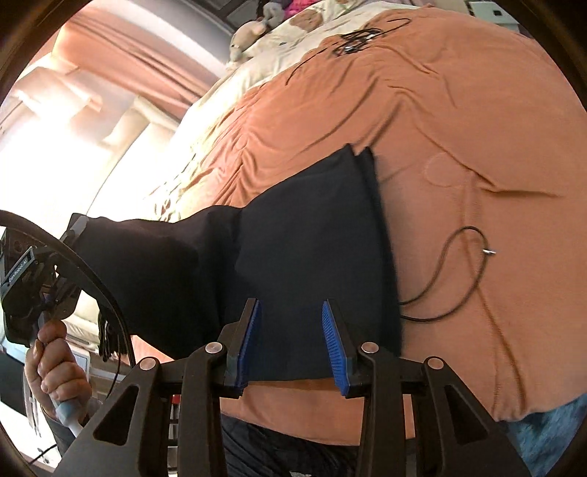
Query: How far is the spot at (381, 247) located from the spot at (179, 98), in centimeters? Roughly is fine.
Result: 166 centimeters
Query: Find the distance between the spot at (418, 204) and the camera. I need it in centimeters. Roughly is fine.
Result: 21 centimeters
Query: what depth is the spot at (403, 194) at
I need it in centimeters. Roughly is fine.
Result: 23 centimeters
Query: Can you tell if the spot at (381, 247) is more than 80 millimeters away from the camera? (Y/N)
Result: Y
